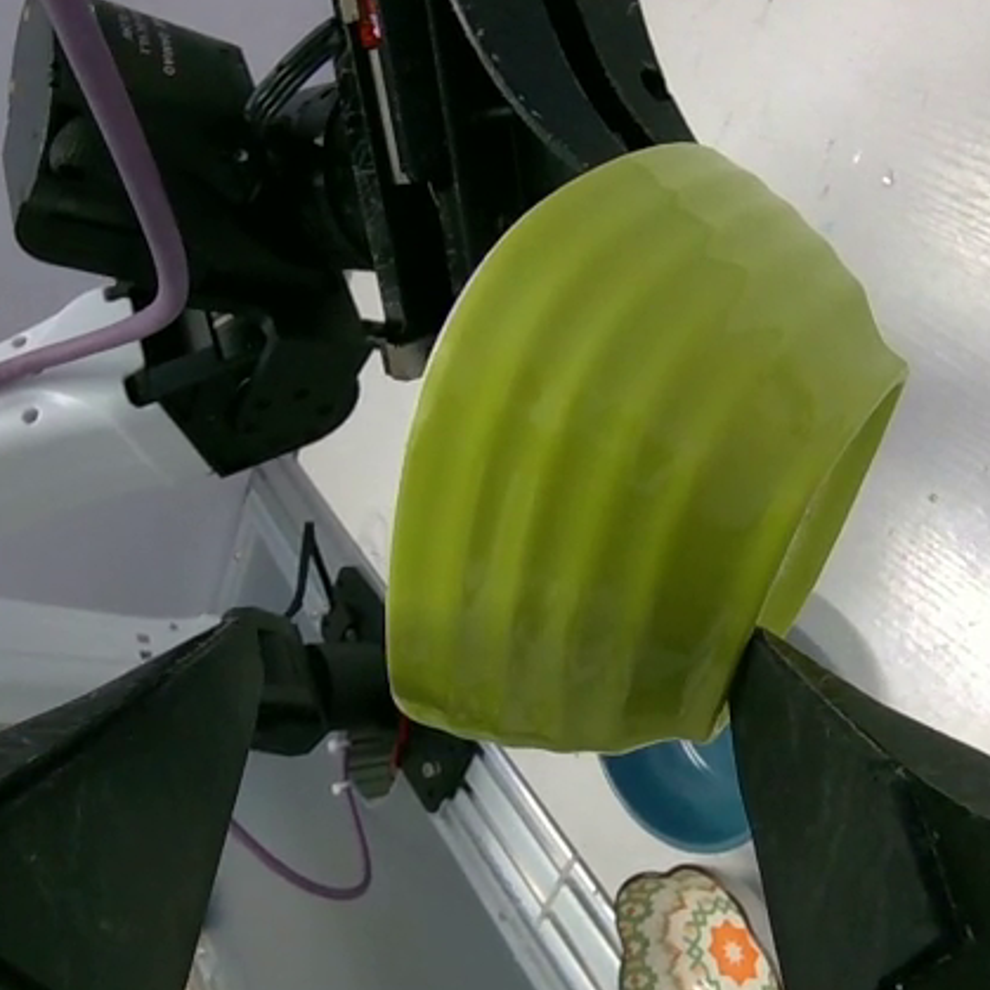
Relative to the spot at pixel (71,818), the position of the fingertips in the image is higher.
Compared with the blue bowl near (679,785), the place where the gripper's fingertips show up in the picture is higher.
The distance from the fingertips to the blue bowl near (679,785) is 32.6 cm.
